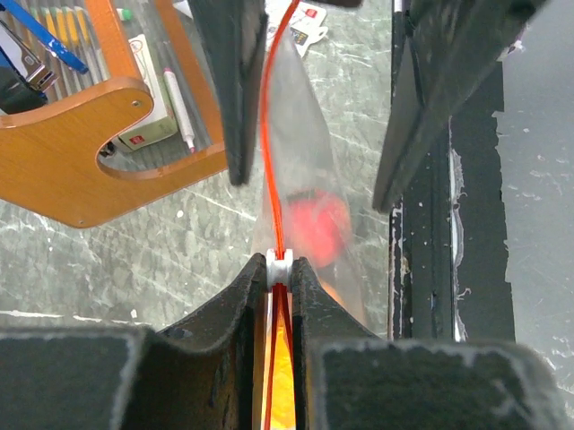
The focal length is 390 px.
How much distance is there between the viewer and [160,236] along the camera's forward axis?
0.414 m

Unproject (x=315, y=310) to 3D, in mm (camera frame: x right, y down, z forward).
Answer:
(7, 23, 91)

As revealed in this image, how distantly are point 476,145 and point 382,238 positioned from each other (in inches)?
5.71

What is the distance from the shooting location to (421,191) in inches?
15.78

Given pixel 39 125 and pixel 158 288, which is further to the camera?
pixel 158 288

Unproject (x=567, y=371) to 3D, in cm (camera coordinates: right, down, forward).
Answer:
(25.6, 14.3, 34.1)

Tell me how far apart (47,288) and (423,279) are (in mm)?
386

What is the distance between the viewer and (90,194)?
36.2 cm

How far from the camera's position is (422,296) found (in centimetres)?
37.2

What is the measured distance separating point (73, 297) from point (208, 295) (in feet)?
0.465

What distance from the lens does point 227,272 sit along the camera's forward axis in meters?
0.397

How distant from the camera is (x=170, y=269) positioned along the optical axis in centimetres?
40.3

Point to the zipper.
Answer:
[265,136]

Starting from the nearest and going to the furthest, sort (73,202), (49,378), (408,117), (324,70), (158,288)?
(49,378), (408,117), (73,202), (158,288), (324,70)

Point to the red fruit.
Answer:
(314, 224)

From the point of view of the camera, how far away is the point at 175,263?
404 millimetres

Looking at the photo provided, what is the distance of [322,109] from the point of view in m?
0.438

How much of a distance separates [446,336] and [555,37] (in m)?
0.369
